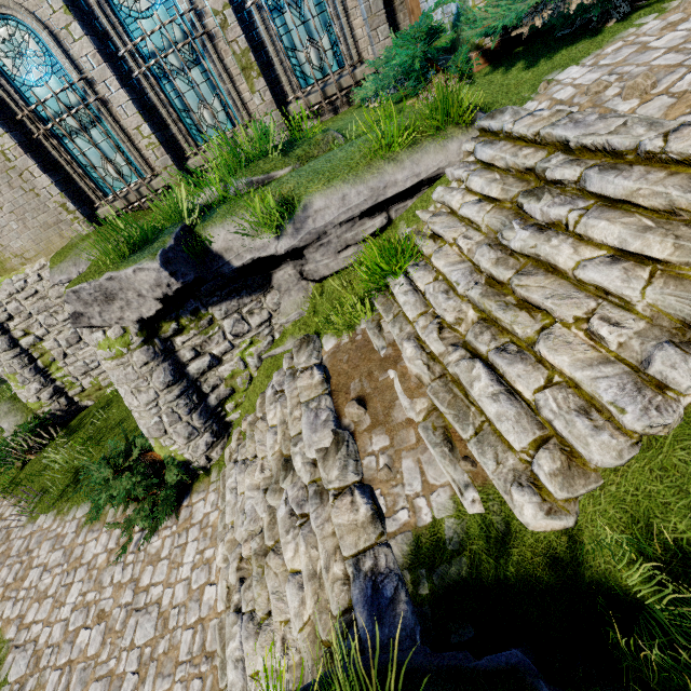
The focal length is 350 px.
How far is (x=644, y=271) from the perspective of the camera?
275 cm

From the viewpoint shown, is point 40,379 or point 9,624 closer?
point 9,624

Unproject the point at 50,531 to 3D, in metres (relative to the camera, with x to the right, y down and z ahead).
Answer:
(-6.94, 4.38, 8.12)

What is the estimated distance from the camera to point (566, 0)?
4492mm

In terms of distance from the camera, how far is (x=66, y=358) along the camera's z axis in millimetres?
11586

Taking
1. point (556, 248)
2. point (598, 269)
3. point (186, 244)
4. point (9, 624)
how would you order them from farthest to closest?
point (9, 624) → point (186, 244) → point (556, 248) → point (598, 269)

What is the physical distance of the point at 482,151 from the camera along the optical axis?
4.80m

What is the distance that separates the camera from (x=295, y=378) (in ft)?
19.6

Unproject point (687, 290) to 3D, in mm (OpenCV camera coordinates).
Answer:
(2442, -390, 2469)

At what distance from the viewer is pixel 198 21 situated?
24.7 feet

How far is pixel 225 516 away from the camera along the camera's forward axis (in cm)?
621

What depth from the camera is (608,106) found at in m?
3.70

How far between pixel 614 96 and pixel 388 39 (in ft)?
20.4

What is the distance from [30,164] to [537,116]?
11141 mm

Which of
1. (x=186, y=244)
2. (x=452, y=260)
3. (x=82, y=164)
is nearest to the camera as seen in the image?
(x=452, y=260)

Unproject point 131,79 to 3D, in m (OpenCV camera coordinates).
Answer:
(-5.02, -6.23, 8.09)

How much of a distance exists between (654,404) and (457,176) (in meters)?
4.07

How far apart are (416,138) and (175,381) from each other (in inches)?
239

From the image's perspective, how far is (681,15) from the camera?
4.10m

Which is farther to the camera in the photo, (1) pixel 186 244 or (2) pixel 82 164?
(2) pixel 82 164

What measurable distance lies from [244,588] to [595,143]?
6.69m

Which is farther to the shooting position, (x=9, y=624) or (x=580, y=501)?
(x=9, y=624)

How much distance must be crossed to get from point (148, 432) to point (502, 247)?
7204 millimetres
